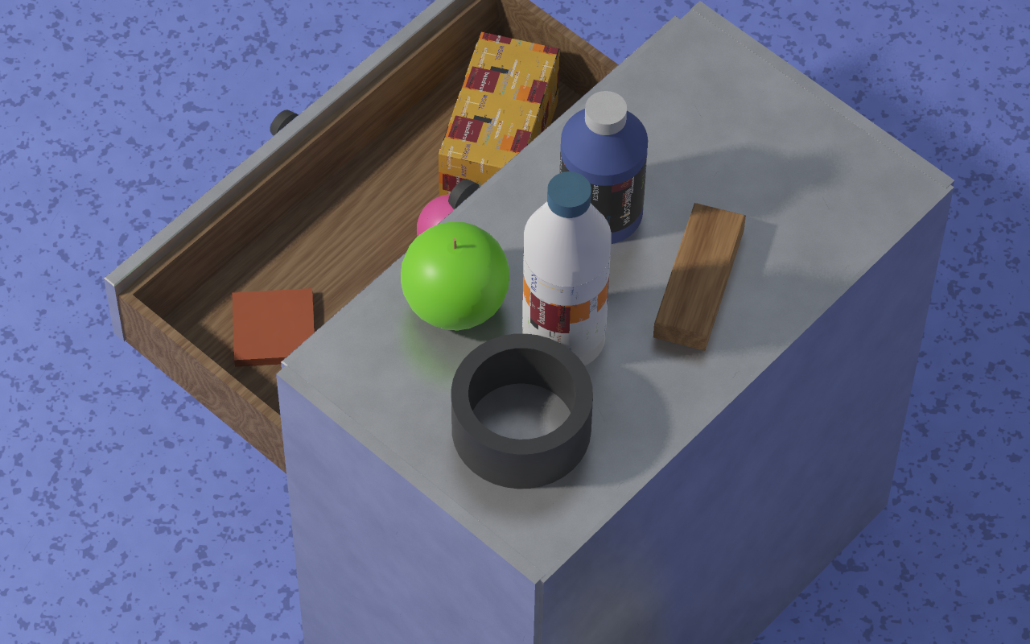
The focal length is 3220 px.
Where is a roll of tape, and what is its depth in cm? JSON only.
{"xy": [521, 368], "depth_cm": 231.6}
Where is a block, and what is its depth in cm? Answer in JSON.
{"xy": [699, 276], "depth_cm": 236.0}
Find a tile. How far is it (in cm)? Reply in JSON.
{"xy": [270, 324], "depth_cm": 256.9}
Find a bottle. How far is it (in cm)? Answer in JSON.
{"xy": [609, 159], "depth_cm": 232.2}
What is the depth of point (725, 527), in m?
2.501
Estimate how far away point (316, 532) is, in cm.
249.3
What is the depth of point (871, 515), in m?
2.818
